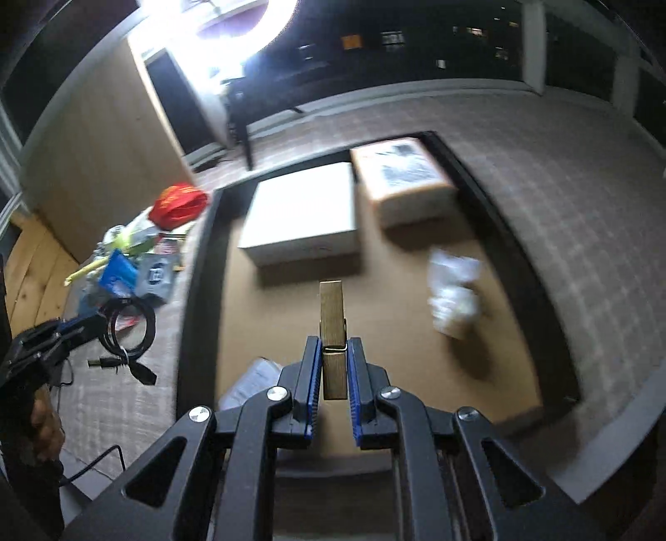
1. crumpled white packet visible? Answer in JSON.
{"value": true}
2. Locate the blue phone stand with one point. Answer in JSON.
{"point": null}
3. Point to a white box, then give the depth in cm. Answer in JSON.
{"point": [302, 217], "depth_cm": 26.1}
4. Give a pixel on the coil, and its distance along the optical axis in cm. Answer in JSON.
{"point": [127, 331], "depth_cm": 30.1}
